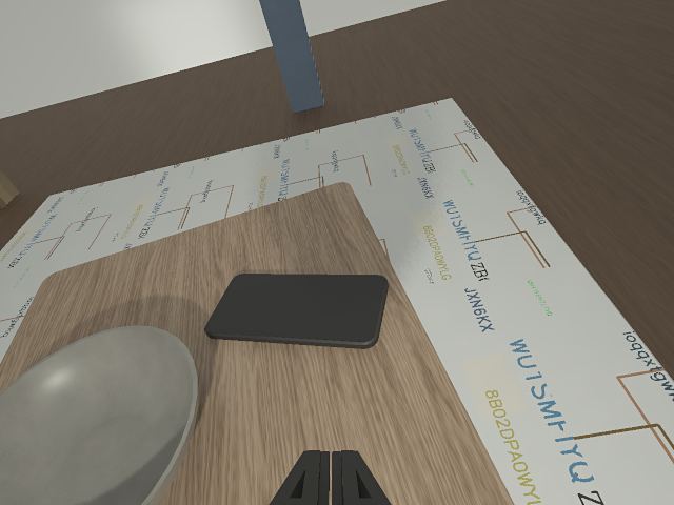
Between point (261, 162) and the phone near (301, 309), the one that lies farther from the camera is point (261, 162).
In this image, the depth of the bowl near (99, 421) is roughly 316mm.
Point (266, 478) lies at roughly 260mm from the camera.
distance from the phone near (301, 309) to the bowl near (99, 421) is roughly 176mm
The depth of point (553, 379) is 267mm.
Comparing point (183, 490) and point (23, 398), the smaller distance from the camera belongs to point (183, 490).
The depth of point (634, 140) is 1643mm.
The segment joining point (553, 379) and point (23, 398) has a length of 379mm.
